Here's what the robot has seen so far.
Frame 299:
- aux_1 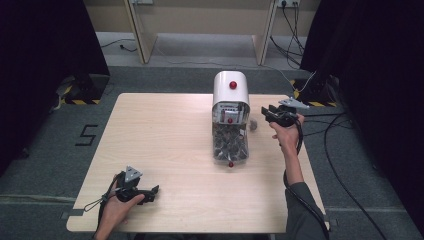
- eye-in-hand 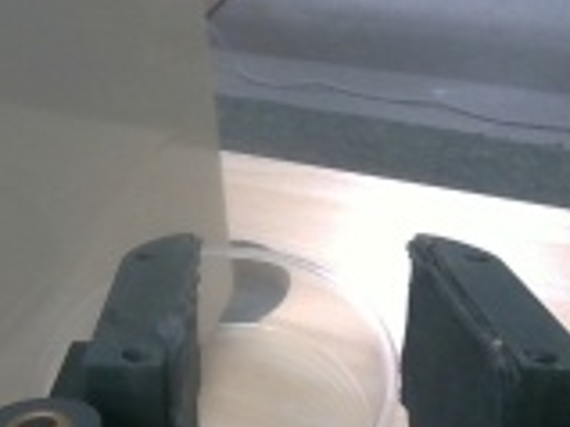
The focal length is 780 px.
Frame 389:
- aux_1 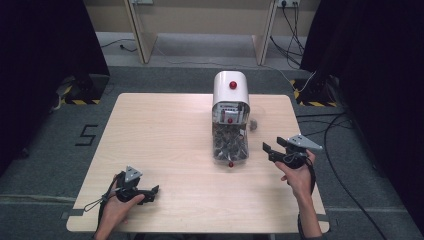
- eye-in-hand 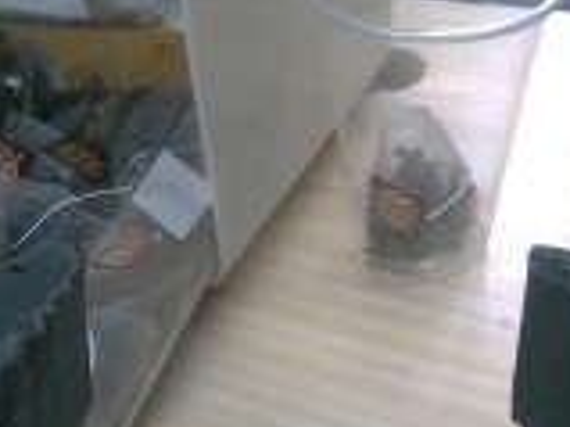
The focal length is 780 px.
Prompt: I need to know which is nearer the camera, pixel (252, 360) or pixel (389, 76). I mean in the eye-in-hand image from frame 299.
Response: Pixel (252, 360)

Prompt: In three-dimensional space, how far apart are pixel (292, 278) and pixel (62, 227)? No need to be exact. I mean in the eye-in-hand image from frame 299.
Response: 15 cm

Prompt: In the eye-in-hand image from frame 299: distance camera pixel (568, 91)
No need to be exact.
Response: 157 cm

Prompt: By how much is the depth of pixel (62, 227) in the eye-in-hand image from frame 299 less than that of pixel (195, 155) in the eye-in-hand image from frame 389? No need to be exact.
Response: 6 cm

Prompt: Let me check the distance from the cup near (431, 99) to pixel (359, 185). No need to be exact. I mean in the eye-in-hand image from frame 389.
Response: 4 cm

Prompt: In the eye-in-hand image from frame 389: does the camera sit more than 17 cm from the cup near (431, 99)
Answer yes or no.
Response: Yes

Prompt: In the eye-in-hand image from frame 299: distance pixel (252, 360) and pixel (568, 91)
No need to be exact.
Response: 144 cm

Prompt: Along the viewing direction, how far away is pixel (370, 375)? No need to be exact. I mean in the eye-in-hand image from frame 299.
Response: 26 cm

